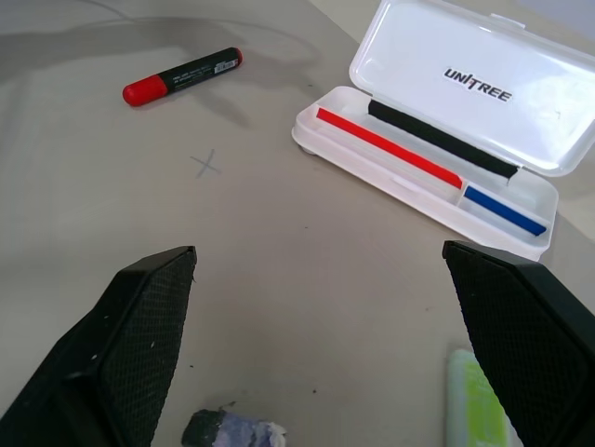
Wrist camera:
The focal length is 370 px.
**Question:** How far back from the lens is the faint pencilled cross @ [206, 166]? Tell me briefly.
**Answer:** The faint pencilled cross @ [206, 166] has a depth from the camera of 25.9 cm.

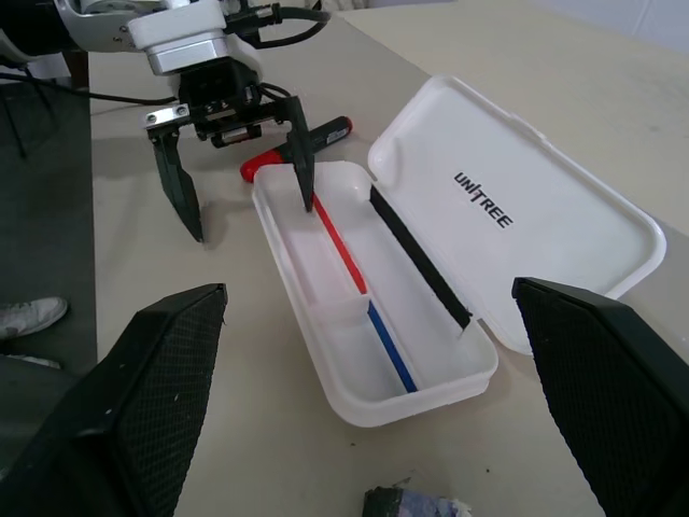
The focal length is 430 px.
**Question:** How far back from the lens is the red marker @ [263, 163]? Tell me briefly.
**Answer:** The red marker @ [263, 163] has a depth from the camera of 33.2 cm.

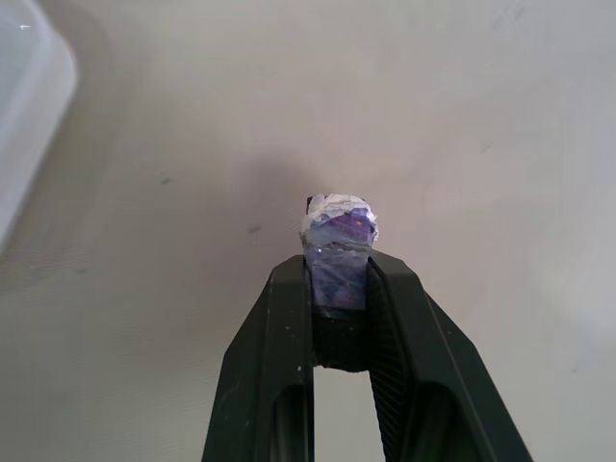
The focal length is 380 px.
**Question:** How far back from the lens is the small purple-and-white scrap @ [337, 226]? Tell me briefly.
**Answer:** The small purple-and-white scrap @ [337, 226] has a depth from the camera of 8.8 cm.

